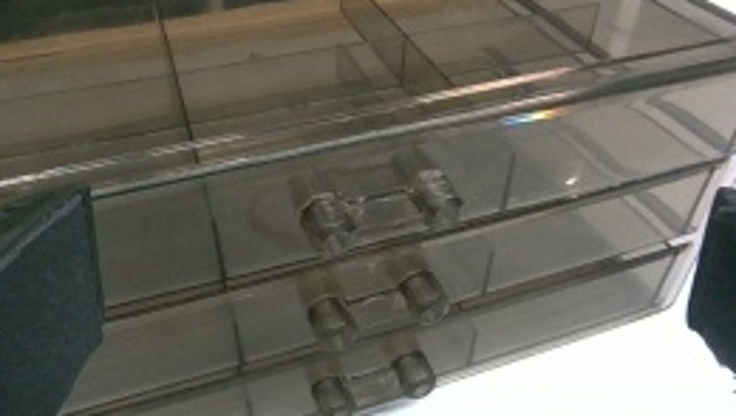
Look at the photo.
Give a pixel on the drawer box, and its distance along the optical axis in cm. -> column 304, row 216, 14 centimeters
